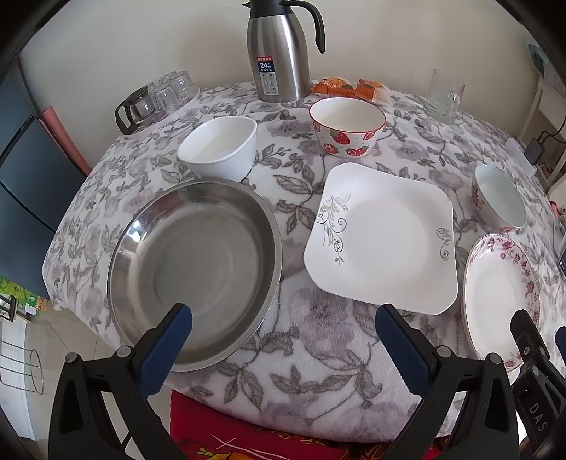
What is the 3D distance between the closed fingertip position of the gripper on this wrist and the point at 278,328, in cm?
8.9

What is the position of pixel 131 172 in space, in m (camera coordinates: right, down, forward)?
(-0.330, -0.155, 0.372)

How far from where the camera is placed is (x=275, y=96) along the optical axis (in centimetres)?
39.9

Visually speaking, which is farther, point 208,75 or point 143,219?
point 208,75

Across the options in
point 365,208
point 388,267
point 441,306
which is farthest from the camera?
point 365,208

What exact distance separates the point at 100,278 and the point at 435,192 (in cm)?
51.1

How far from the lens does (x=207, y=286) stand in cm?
23.5

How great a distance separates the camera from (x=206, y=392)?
17.7cm

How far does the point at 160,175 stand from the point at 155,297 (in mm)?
232

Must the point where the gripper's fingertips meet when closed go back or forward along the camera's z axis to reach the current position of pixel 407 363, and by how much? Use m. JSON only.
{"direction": "back", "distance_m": 0.062}

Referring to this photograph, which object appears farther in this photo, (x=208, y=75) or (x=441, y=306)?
(x=208, y=75)

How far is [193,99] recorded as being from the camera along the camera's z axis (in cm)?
47.5

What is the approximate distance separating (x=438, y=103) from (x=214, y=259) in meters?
0.539

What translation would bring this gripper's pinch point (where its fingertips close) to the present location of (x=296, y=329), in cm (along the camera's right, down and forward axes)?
(1.4, 4.9, 7.2)

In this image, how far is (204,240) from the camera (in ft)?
0.865

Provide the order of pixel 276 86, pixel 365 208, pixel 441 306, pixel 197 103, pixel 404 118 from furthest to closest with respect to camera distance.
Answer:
pixel 197 103 → pixel 276 86 → pixel 404 118 → pixel 365 208 → pixel 441 306

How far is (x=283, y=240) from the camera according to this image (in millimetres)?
250

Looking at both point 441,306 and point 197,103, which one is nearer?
point 441,306

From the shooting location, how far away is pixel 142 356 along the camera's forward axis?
0.060 meters

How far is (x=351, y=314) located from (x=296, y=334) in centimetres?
5.8

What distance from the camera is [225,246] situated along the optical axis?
0.839 ft

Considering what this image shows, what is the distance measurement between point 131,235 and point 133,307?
0.100 m

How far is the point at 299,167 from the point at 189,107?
0.426m

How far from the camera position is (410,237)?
0.224 m

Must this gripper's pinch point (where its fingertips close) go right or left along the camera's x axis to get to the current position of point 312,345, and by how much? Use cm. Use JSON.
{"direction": "right", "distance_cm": 3.0}

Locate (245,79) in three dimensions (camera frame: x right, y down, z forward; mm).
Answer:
(-111, -496, 516)

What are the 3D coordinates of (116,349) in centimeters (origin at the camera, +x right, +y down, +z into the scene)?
(-22.5, 14.3, 20.5)
